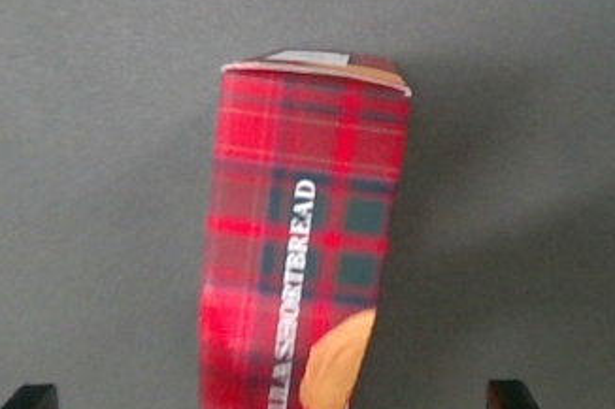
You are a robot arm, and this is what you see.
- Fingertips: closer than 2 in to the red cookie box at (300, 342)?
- Yes.
